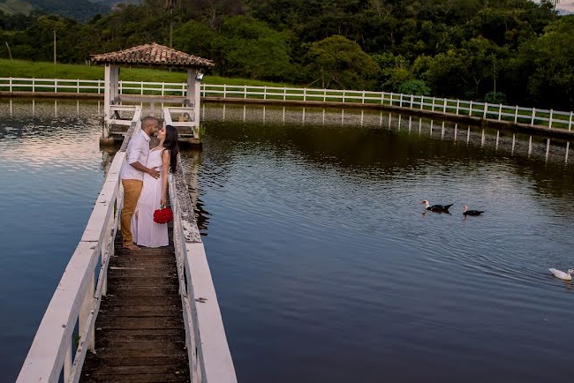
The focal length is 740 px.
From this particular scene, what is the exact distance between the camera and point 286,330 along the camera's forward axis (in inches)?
357

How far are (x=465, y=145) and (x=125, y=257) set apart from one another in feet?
75.2

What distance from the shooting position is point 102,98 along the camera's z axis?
47.5 m

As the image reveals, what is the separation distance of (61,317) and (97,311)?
1.74m

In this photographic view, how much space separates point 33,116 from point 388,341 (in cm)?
2850

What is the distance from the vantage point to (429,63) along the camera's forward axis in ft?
186

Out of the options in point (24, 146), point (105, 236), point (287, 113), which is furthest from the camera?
point (287, 113)

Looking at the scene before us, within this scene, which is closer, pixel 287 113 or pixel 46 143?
pixel 46 143

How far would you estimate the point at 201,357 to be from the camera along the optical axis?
4.53 m

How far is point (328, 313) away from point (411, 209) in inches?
276

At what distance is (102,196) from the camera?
8.41 meters

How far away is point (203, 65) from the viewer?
2686 cm

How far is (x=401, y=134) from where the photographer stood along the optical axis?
33435mm

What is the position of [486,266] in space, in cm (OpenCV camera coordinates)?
(325, 122, 1214)

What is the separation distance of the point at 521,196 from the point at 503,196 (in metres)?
0.47

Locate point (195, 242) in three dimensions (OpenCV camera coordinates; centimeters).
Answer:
(-85, 47, 685)

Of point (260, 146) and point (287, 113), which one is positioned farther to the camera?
point (287, 113)

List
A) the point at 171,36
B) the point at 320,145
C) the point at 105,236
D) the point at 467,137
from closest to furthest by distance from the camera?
1. the point at 105,236
2. the point at 320,145
3. the point at 467,137
4. the point at 171,36

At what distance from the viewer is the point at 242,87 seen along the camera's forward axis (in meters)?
53.4

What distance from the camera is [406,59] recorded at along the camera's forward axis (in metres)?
67.6

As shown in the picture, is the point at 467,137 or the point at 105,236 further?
the point at 467,137

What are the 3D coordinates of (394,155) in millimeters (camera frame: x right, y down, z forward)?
(3678, -1226, 25477)

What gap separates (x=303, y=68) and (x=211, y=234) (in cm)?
5569
